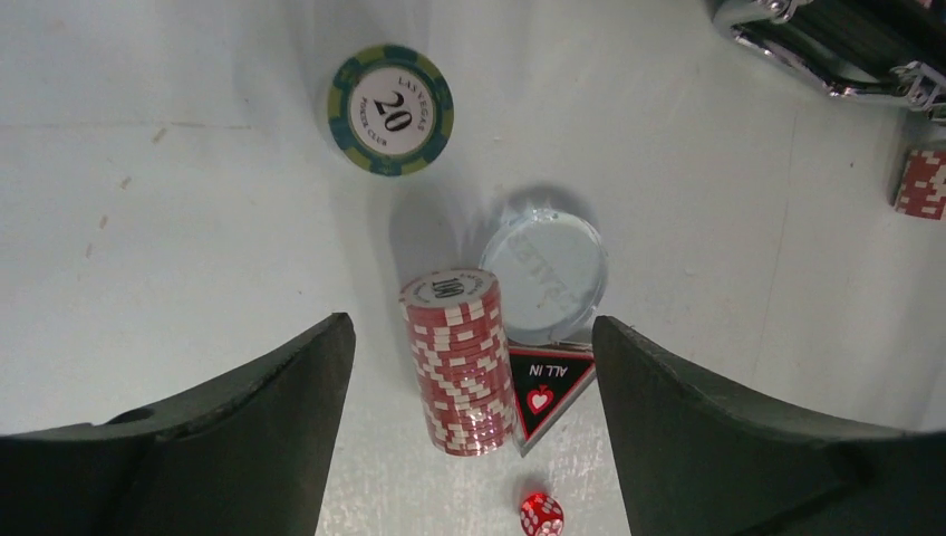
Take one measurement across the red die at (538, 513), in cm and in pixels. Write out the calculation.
Physical span ≈ 2.4 cm
Endpoints: (520, 513), (563, 513)
Apparent span = 563 - 520 = 43 px
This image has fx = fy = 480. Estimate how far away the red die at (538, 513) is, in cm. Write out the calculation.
Depth = focal length * physical span / apparent span = 480 * 2.4 / 43 = 26.8 cm
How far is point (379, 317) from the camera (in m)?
0.204
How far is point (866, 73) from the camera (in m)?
0.227
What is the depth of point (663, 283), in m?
0.253
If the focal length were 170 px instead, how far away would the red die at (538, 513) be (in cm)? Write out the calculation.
Depth = focal length * physical span / apparent span = 170 * 2.4 / 43 = 9.5 cm
